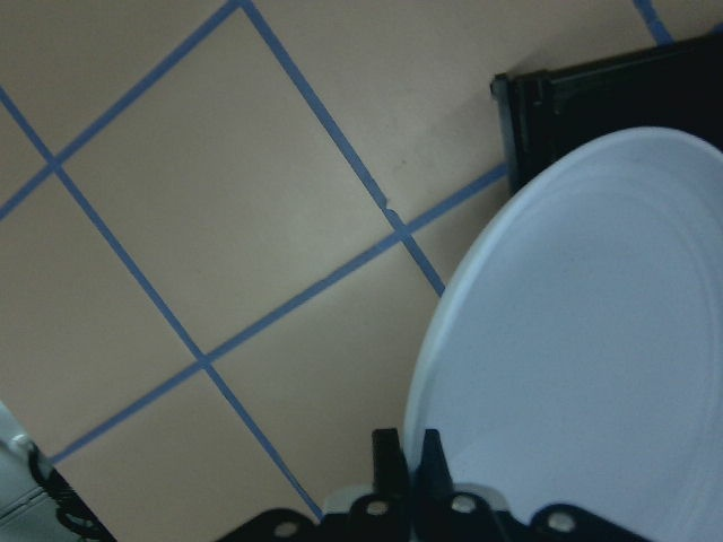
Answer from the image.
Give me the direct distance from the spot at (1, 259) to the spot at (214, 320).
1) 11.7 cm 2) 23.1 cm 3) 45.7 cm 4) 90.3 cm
2) 23.1 cm
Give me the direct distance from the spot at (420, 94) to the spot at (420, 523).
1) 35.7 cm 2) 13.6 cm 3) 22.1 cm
1) 35.7 cm
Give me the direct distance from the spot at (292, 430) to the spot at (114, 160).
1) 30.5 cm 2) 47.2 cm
1) 30.5 cm
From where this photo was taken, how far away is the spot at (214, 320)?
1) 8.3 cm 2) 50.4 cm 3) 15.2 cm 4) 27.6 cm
2) 50.4 cm
